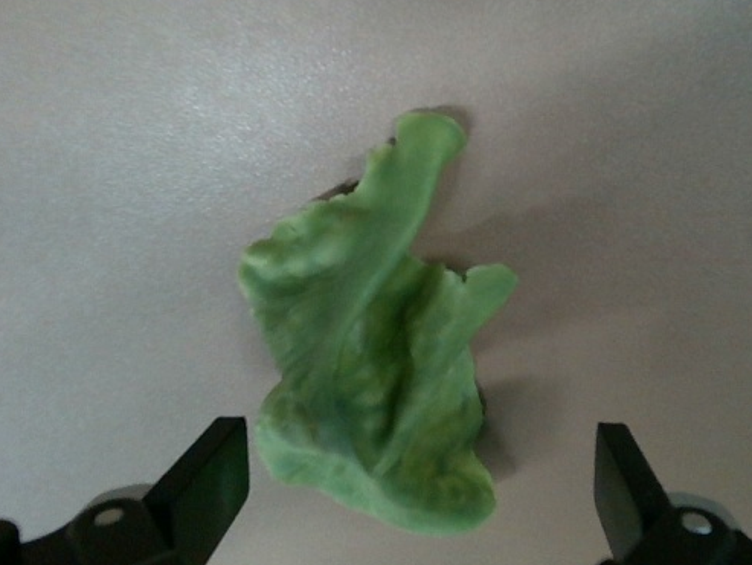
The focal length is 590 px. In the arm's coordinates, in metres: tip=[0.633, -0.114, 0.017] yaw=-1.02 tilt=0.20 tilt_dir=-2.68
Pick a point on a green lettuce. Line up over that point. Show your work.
Green lettuce: pixel (371, 416)
Going straight down, the gripper lands at: (422, 451)
Error right in the picture ≈ -0.010 m
Error up in the picture ≈ 0.022 m
Picture right, in the arm's axes = (cos(yaw), sin(yaw)) = (cos(-1.02), sin(-1.02)) = (0.523, -0.852)
Picture up, in the arm's axes = (-sin(yaw), cos(yaw)) = (0.852, 0.523)
Move = error right · picture right + error up · picture up = -0.010 · (0.523, -0.852) + 0.022 · (0.852, 0.523) = (0.014, 0.020) m
Goal = tip + move = (0.633, -0.114) + (0.014, 0.020) = (0.647, -0.094) m
Length of the move = √(0.014² + 0.020²) = 0.024 m
Already lined up (within 0.02 m)? 0.024 ≥ 0.02, so no
